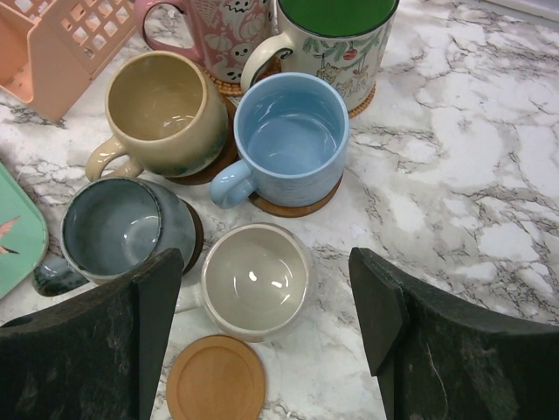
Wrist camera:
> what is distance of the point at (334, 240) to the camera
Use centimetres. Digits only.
34.4
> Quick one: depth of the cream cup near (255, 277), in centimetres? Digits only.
31.9
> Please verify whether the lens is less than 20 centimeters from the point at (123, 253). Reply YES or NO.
NO
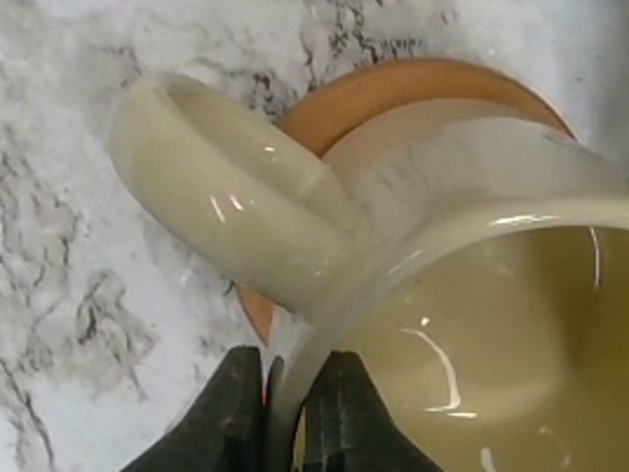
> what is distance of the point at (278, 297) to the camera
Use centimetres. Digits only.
13.9
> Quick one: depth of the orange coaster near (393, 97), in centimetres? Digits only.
20.9
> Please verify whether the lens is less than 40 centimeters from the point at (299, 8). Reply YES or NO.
YES
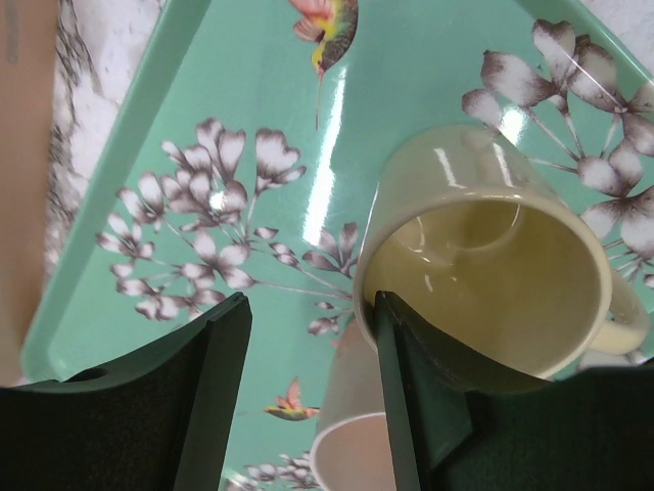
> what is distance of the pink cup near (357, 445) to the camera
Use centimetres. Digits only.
21.7
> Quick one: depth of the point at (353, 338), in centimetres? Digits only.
23.4
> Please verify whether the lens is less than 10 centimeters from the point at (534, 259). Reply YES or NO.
NO
